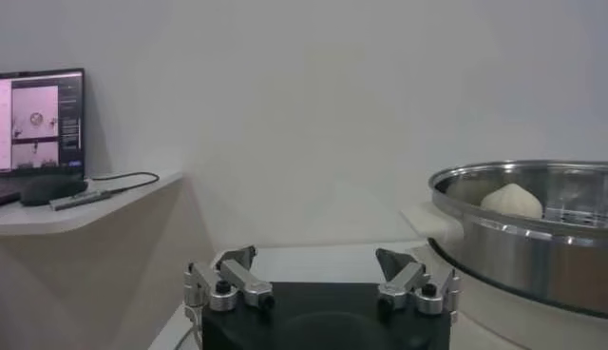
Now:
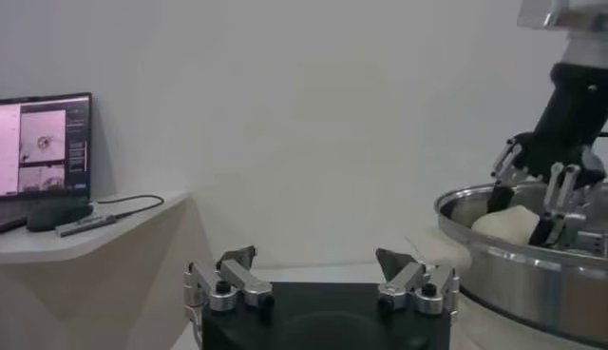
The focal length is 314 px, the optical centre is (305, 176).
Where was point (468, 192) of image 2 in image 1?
[463, 171]
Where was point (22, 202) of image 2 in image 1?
[16, 178]
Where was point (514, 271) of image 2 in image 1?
[505, 242]
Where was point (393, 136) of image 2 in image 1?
[391, 116]
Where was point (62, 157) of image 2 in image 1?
[55, 134]
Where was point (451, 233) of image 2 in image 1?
[445, 207]
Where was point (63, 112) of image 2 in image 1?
[55, 88]
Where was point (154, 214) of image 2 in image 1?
[149, 191]
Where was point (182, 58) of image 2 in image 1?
[177, 33]
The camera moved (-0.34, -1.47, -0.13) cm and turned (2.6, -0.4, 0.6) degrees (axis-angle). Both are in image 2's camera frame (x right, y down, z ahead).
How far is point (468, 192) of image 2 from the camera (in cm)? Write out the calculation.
Same point in image 1: (463, 171)
Lens distortion: small
Corrected for the turn = (463, 171) rotated by (-2.6, 0.4, -0.6) degrees = (466, 184)
Shift in y = 184 − 192 = -8 px, too small to triangulate
Depth by eye ≈ 45.8 cm
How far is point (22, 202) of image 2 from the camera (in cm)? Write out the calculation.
Same point in image 1: (16, 178)
Lens distortion: small
Corrected for the turn = (16, 178) rotated by (-2.6, 0.4, -0.6) degrees = (20, 195)
Shift in y = 195 − 202 = -7 px, too small to triangulate
Depth by eye ≈ 67.7 cm
